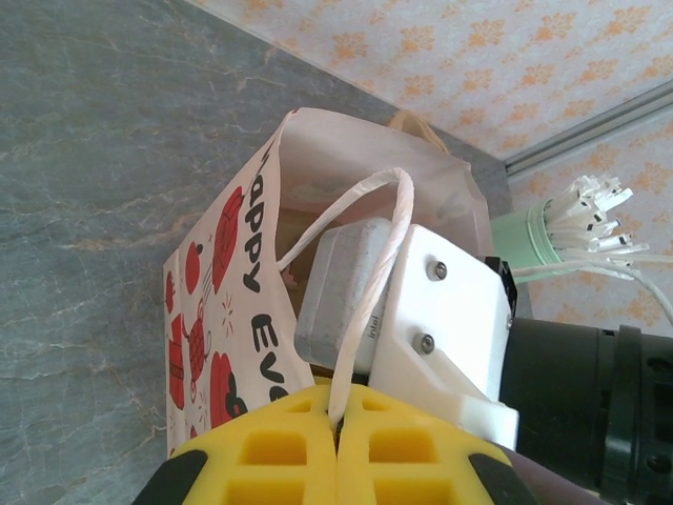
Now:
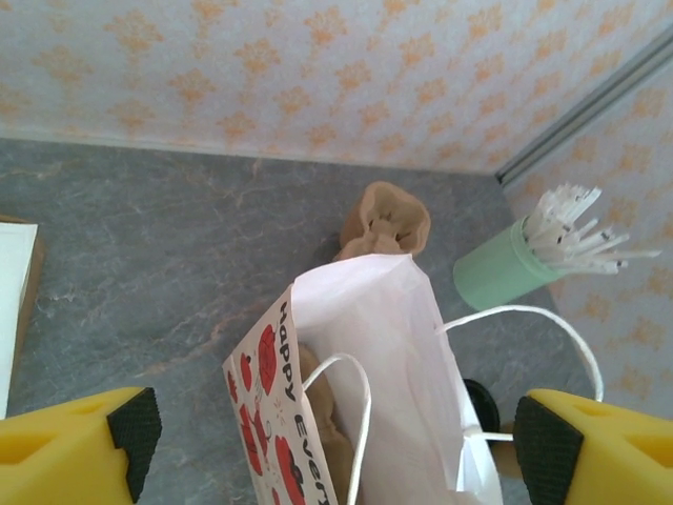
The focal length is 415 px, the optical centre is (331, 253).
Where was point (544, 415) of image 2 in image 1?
on the gripper
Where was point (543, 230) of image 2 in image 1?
[569, 215]
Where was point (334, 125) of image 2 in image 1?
[370, 39]
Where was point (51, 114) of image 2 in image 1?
out of view
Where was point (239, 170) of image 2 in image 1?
[249, 51]
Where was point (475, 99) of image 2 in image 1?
[524, 63]
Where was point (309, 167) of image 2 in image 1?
[327, 80]
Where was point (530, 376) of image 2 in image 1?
hidden
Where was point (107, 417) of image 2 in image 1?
on the gripper
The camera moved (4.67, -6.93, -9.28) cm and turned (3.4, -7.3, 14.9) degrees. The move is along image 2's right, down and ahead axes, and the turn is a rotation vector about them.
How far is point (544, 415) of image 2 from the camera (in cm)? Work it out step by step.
Same point in image 1: it moves with the camera, so can't triangulate
Depth by eye ≈ 8.2 cm
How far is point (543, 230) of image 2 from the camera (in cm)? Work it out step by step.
Same point in image 1: (569, 215)
Lens distortion: small
Without the rotation = (569, 215) rotated by (-3.4, 7.3, -14.9) degrees = (626, 166)
Parallax in x = 626 − 543 = 83 px
Pixels from centre = 626 − 331 = 295 px
Depth = (focal length × move right − pixels from centre × move ahead) / parallax = (415 × 4.67 − 295 × (-9.28)) / 83 = (1938.05 − (-2737.6)) / 83 = 4675.65 / 83 = 56.3 cm
